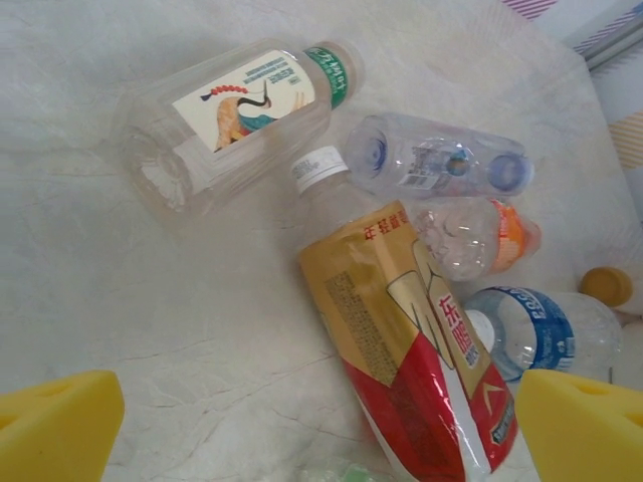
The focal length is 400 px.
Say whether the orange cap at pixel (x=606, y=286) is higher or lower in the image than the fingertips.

Higher

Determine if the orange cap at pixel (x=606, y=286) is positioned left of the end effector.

No

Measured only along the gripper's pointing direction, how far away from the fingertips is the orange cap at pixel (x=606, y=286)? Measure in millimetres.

About 262 mm

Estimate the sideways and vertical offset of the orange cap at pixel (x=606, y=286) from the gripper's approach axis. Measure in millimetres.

290 mm to the right / 139 mm down

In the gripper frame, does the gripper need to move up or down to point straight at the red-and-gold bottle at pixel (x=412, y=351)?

Down

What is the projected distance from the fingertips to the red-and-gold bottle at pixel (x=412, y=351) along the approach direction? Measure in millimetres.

About 77 mm

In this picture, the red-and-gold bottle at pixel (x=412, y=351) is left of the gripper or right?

Right

